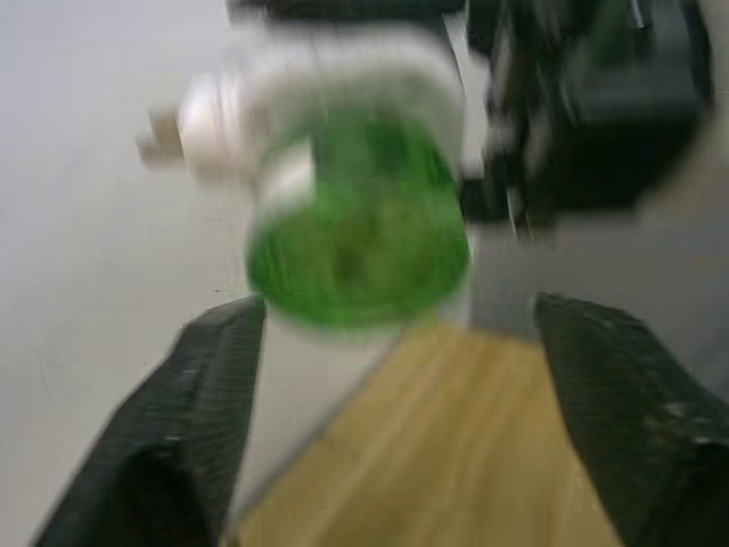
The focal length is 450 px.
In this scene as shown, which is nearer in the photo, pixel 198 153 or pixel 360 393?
pixel 198 153

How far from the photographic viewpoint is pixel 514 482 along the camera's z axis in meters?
0.336

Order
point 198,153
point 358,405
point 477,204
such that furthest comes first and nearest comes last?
1. point 358,405
2. point 477,204
3. point 198,153

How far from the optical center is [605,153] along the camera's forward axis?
0.100m

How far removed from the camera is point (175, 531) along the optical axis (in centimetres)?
6.2

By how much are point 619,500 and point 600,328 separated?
0.088 ft

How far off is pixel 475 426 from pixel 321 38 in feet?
1.193

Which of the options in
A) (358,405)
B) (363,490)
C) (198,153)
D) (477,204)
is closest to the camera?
(198,153)

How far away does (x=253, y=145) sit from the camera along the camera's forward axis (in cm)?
10.6

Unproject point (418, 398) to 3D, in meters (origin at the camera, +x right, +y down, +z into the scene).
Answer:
(0.054, 0.119, 0.425)

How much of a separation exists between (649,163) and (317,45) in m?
0.079

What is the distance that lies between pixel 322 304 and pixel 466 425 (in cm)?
33.4

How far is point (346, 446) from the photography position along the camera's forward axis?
0.371 m

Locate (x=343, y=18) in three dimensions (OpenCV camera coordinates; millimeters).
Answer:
(-4, -58, 103)

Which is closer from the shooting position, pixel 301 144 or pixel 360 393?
pixel 301 144

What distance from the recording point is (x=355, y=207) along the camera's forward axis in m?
0.087

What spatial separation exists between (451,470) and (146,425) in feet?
1.089

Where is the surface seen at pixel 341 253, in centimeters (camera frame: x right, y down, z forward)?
(-0.4, -0.4, 9.3)

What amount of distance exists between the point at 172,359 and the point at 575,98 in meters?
0.091

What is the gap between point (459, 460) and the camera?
0.356 meters

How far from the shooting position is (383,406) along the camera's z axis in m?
0.415

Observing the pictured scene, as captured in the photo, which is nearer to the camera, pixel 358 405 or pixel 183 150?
pixel 183 150

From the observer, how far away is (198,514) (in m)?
0.062
